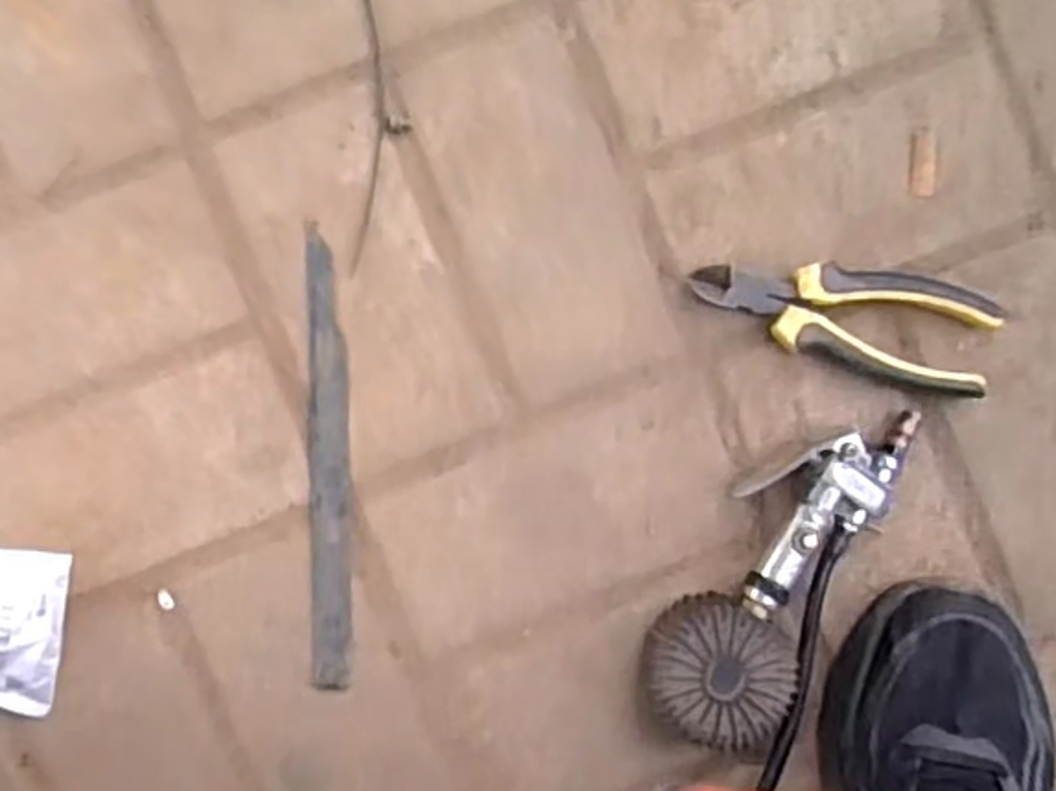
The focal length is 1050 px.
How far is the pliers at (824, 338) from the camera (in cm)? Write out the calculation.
Edges: (692, 295), (980, 375)
Real size across the view ≈ 15.1 cm
Size in pixels = √((980 − 692)² + (375 − 295)²) = 299 px
Depth = focal length × real size ÷ size in pixels = 1050 × 15.1 ÷ 299 = 53.0 cm
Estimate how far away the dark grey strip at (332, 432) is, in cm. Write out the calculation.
Edges: (324, 236), (335, 690)
Real size across the view ≈ 23.3 cm
Size in pixels = √((335 − 324)² + (690 − 236)²) = 454 px
Depth = focal length × real size ÷ size in pixels = 1050 × 23.3 ÷ 454 = 53.9 cm
